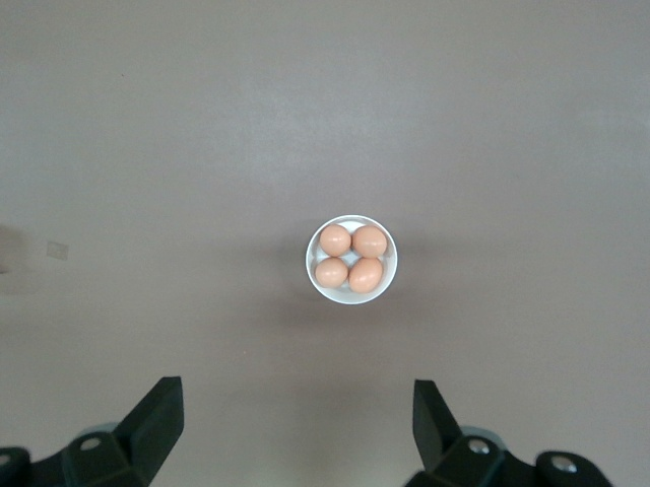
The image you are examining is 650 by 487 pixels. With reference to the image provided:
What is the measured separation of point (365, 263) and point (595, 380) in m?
0.416

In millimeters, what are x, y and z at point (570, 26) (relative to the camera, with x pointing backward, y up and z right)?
(-515, 289, 321)

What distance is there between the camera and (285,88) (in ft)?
1.718

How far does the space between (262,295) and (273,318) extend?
37mm

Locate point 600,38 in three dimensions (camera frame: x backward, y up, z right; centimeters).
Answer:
(-51.8, 27.6, 36.3)

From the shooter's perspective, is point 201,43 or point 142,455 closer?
point 142,455

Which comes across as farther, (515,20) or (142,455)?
(515,20)

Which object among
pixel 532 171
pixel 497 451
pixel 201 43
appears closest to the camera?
pixel 497 451

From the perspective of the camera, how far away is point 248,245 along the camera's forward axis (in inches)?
21.97

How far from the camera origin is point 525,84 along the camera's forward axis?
526 mm

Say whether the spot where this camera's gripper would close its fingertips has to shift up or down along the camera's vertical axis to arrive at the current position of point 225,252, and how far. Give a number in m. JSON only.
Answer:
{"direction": "up", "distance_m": 0.050}

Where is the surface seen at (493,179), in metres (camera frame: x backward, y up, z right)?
(-0.547, 0.092, 0.231)

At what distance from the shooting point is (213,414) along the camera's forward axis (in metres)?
0.601

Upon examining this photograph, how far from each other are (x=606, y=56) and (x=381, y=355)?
20.31 inches

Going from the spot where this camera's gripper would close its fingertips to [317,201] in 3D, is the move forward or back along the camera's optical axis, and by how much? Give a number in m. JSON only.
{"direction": "forward", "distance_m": 0.386}

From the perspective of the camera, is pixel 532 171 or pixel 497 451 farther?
pixel 532 171

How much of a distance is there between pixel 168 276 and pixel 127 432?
483 mm

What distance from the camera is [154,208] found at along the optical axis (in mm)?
548

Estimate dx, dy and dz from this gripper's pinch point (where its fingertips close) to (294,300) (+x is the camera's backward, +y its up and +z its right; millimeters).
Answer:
(-409, -21, -38)

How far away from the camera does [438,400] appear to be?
13.0cm

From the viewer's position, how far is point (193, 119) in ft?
1.734

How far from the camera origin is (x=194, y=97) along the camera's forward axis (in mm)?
524

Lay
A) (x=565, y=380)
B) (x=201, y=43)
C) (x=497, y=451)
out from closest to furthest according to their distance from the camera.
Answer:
(x=497, y=451)
(x=201, y=43)
(x=565, y=380)

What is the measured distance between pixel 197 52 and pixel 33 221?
1.086 feet

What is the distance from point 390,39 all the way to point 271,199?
265mm

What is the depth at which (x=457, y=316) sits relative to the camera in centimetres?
58.0

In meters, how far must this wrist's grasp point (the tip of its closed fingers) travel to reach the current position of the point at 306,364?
0.443
